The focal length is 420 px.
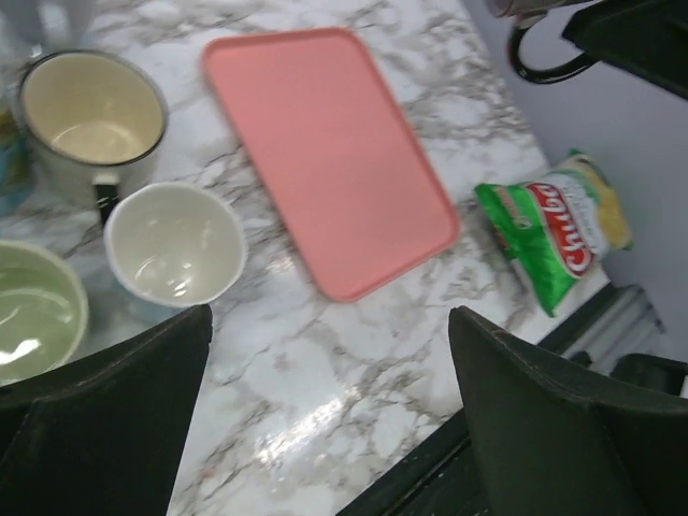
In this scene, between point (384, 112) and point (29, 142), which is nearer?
point (29, 142)

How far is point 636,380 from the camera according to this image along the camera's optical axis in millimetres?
421

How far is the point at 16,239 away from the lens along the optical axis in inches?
12.40

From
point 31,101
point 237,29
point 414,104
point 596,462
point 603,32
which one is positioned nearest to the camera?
point 596,462

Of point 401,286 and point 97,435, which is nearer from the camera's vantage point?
point 97,435

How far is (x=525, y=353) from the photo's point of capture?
0.10m

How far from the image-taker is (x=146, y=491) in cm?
10.2

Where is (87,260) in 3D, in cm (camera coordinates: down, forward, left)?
(-0.2, 33.3, 20.7)

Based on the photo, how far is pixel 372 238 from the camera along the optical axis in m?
0.47

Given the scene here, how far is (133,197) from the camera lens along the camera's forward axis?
25.5 cm

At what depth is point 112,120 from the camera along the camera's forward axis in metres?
0.35

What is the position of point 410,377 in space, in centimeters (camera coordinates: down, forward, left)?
(12.1, 44.3, -6.7)

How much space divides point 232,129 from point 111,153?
118mm

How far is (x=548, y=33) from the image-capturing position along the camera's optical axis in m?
0.65

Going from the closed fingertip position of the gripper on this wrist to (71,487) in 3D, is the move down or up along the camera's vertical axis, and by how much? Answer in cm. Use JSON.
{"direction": "down", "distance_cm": 2.2}

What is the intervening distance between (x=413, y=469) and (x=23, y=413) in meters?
0.41

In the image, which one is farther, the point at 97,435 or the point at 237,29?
the point at 237,29

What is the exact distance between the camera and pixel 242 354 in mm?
369

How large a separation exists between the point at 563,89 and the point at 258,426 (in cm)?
66.7

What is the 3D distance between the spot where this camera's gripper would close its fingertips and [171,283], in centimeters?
17.9

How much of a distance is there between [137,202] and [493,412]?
0.24 m

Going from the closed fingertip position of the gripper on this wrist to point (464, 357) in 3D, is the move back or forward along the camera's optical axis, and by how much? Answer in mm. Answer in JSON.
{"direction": "back", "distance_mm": 18}

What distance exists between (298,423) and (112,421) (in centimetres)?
30.8

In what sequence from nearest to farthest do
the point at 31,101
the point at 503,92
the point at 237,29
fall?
the point at 31,101, the point at 237,29, the point at 503,92

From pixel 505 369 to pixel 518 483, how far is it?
24 millimetres

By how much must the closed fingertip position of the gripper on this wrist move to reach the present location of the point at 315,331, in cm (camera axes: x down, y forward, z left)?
(4.7, 25.9, 2.4)

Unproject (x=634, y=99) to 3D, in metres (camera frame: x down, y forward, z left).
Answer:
(-0.236, 0.600, -0.415)
